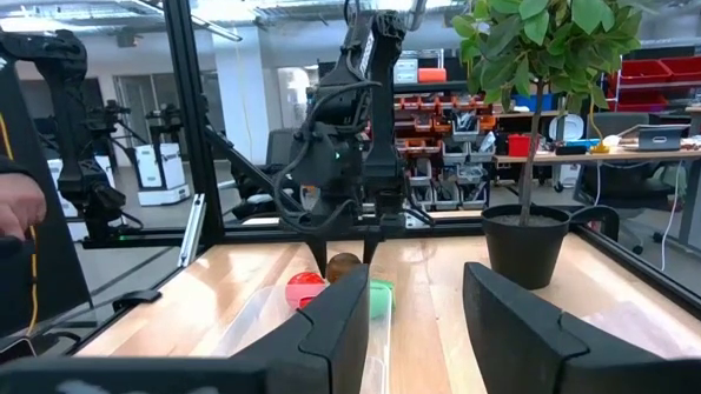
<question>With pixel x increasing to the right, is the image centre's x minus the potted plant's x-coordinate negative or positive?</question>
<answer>Negative.</answer>
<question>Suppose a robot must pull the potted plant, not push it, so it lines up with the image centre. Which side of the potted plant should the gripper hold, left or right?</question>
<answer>Left.</answer>
